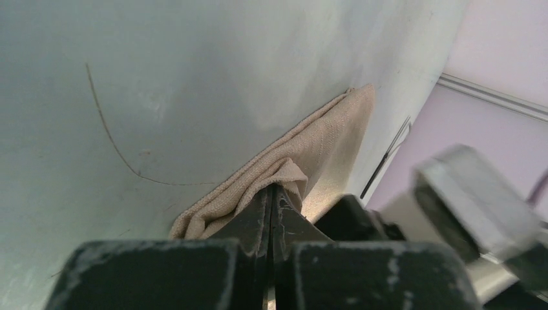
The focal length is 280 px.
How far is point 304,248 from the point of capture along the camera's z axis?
1.32 inches

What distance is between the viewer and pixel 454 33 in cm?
55.9

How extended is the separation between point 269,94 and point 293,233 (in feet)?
0.204

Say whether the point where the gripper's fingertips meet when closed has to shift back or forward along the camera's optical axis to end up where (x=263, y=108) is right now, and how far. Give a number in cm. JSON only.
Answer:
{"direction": "back", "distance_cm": 3.0}

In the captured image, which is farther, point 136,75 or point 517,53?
point 517,53

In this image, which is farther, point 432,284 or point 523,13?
point 523,13

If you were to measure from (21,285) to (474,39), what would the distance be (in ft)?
2.564

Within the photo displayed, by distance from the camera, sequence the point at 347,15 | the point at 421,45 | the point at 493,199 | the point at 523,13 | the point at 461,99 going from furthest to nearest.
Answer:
the point at 461,99 → the point at 523,13 → the point at 421,45 → the point at 347,15 → the point at 493,199

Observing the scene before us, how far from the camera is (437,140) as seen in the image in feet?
2.747

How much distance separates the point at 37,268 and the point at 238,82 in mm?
78

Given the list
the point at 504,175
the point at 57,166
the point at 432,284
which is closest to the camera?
the point at 432,284

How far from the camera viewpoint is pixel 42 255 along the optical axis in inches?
2.74

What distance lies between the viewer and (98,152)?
6.8 cm

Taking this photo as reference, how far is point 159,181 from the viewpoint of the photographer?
0.091 metres

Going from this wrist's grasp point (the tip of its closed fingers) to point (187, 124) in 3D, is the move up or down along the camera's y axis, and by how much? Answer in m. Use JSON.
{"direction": "up", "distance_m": 0.028}

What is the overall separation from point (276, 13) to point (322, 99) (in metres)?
0.078

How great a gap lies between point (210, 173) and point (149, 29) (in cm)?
6.0

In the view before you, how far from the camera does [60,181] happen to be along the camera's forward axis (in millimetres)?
64

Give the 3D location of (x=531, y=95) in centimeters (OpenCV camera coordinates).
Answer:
(64.6, -15.3, 69.5)

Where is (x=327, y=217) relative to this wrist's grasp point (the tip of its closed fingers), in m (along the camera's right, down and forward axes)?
(0.034, 0.020, 0.021)

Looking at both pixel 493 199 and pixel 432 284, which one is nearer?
pixel 432 284

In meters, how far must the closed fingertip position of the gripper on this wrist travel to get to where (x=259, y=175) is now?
0.016

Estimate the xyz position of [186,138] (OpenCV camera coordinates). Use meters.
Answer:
(-0.029, -0.006, 0.091)

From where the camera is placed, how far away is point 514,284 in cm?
16.0

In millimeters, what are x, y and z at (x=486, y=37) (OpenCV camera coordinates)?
(439, -248, 572)

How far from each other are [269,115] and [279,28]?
0.038m

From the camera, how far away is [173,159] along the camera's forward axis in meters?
0.091
